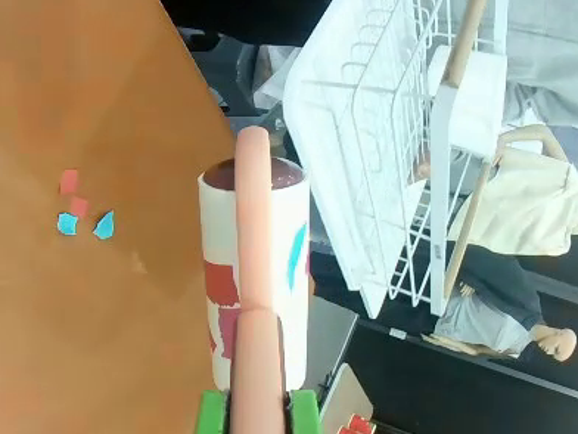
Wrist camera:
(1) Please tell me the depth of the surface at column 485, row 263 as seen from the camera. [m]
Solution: 2.501 m
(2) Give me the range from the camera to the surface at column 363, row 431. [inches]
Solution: 92.3 in
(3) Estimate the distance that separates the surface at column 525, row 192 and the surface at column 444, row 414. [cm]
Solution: 308.1 cm
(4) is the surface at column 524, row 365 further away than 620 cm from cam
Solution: No
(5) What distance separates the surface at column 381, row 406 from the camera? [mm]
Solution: 4568 mm
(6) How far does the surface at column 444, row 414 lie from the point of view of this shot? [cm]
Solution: 438.5 cm
